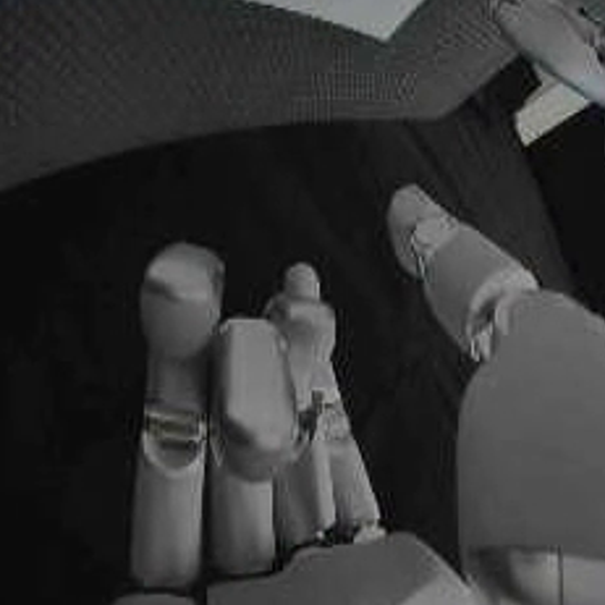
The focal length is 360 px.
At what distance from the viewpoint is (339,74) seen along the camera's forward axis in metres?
0.382

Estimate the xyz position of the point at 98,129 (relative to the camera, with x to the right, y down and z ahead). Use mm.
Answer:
(-160, -105, 242)

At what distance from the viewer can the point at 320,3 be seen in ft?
0.845

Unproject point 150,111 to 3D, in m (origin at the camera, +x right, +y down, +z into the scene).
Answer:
(-0.127, -0.122, 0.264)

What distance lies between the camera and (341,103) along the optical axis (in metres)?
0.449

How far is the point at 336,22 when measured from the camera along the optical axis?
289mm

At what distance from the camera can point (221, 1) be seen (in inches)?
8.31

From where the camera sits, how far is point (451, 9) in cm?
34.3

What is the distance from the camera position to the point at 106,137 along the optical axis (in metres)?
0.255

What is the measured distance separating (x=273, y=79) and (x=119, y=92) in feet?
0.504

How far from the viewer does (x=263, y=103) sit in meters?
0.354

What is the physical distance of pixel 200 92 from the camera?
0.930ft

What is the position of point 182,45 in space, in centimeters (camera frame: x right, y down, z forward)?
(-9.2, -14.5, 22.7)
